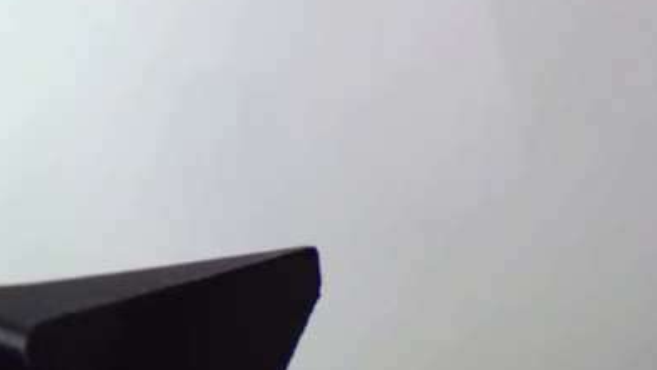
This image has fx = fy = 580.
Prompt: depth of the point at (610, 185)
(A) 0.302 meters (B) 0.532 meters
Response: (B) 0.532 meters

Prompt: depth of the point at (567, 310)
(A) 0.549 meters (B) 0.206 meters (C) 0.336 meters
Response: (A) 0.549 meters

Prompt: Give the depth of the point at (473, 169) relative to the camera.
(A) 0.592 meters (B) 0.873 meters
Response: (A) 0.592 meters

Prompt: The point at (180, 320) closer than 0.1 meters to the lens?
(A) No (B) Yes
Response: (B) Yes

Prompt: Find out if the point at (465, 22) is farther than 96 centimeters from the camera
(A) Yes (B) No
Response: (B) No

